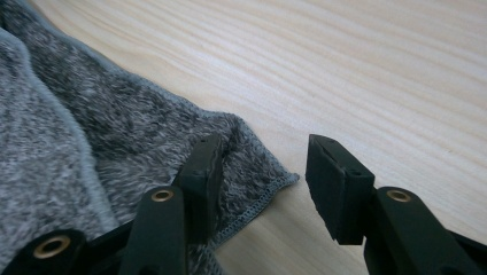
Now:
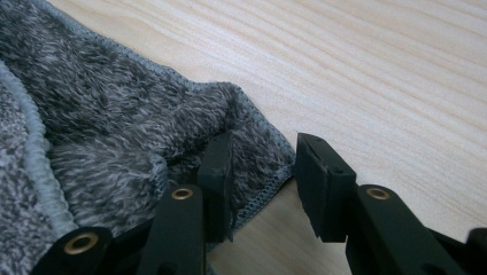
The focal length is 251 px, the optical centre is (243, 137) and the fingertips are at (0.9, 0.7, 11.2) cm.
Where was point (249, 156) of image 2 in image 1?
[246, 172]
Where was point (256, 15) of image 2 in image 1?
[255, 51]
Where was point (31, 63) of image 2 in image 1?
[74, 95]
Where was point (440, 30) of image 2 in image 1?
[411, 62]
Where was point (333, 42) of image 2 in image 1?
[320, 74]
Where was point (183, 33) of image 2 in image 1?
[194, 68]
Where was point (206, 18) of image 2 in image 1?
[213, 55]
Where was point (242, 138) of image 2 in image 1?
[242, 158]
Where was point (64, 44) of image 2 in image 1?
[100, 79]
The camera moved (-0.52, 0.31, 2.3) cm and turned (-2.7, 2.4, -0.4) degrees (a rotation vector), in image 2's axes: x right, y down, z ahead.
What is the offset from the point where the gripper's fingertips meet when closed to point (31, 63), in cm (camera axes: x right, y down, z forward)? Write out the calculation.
In image 1: (74, 95)
Lens distortion: small
Without the rotation = (74, 95) rotated by (2.7, -2.4, 0.4) degrees = (57, 80)
Parallax in x = 57 - 31 = 26 px
Pixels from centre = 57 - 243 = -186 px
Depth = (focal length * move right - pixels from centre * move ahead) / parallax = (251 * (-0.52) - (-186) * 2.3) / 26 = (-130.52 - (-427.8)) / 26 = 297.28 / 26 = 11.4 cm
Right of the camera = (x - centre x) * depth / focal length = (31 - 243) * 11.4 / 251 = -9.6 cm
Down from the camera = (y - centre y) * depth / focal length = (63 - 137) * 11.4 / 251 = -3.4 cm
Offset = (right, down, depth) - fingertips = (-9.6, -3.4, 11.4) - (0.9, 0.7, 11.2) = (-10.5, -4.1, 0.2) cm
Would the fingertips close on that exact spot? no
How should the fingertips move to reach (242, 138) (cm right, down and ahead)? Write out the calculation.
In image 1: (242, 158)
Lens distortion: small
Without the rotation = (242, 158) rotated by (2.7, -2.4, 0.4) degrees = (231, 146)
Parallax in x = 231 - 242 = -11 px
Pixels from centre = 231 - 243 = -12 px
Depth = (focal length * move right - pixels from centre * move ahead) / parallax = (251 * (-0.52) - (-12) * 2.3) / (-11) = (-130.52 - (-27.6)) / (-11) = -102.92 / (-11) = 9.4 cm
Right of the camera = (x - centre x) * depth / focal length = (242 - 243) * 9.4 / 251 = 0.0 cm
Down from the camera = (y - centre y) * depth / focal length = (138 - 137) * 9.4 / 251 = 0.0 cm
Offset = (right, down, depth) - fingertips = (0.0, 0.0, 9.4) - (0.9, 0.7, 11.2) = (-0.9, -0.7, -1.8) cm
Would the fingertips close on that exact spot? maybe
